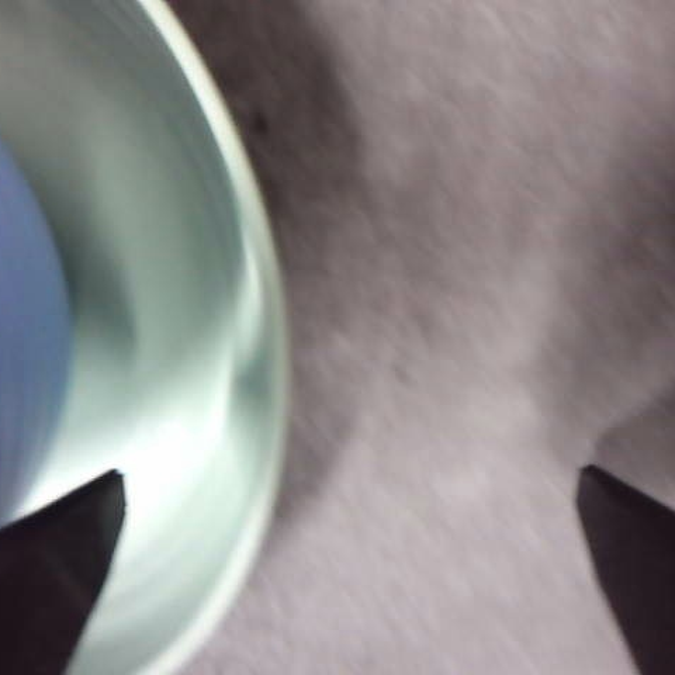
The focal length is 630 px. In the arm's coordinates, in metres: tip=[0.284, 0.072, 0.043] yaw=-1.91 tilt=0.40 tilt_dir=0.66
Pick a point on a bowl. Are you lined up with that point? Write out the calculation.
Bowl: at (96, 92)
Spot straight below the gripper: (382, 456)
Offset right in the image ≈ -0.066 m
Offset up in the image ≈ 0.078 m
Image right, in the arm's axes = (cos(yaw), sin(yaw)) = (cos(-1.91), sin(-1.91)) = (-0.333, -0.943)
Image up, in the arm's axes = (-sin(yaw), cos(yaw)) = (0.943, -0.333)
Move = offset right × image right + offset up × image up = -0.066 × (-0.333, -0.943) + 0.078 × (0.943, -0.333) = (0.096, 0.036) m
New position = tip + move = (0.284, 0.072) + (0.096, 0.036) = (0.380, 0.108) m
Distance to move = √(0.096² + 0.036²) = 0.103 m
Lined up (within 0.02 m)? 0.103 ≥ 0.02, so no
